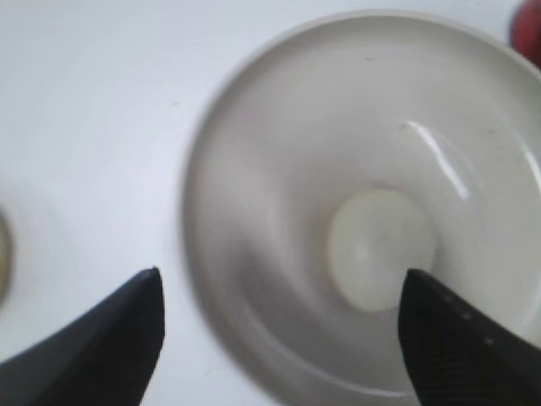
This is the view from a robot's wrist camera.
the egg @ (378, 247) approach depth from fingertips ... 9.9 centimetres
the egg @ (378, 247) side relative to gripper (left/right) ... right
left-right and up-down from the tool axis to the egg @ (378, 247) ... right by 5.4 centimetres, down by 3.5 centimetres
